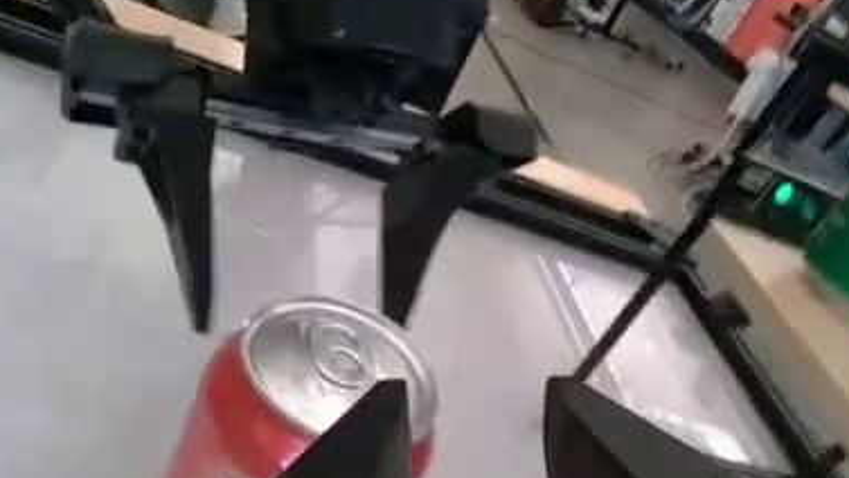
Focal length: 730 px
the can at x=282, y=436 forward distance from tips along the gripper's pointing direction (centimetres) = 5
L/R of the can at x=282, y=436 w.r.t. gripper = left
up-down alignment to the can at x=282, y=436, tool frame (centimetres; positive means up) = -3
